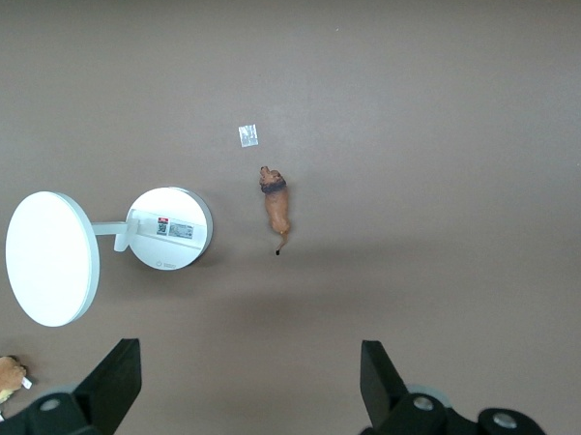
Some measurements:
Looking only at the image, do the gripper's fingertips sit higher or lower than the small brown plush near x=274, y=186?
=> Lower.
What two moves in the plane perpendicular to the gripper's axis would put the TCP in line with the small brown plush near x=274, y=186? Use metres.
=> Right 0.008 metres, up 0.061 metres.
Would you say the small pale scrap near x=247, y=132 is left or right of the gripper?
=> Left.
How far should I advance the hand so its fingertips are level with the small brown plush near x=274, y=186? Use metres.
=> 0.327 metres.
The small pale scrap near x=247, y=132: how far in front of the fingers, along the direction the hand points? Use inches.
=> 15.5 inches.
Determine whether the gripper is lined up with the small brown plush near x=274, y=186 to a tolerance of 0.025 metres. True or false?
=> False.
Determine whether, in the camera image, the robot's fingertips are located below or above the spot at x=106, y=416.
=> Above.
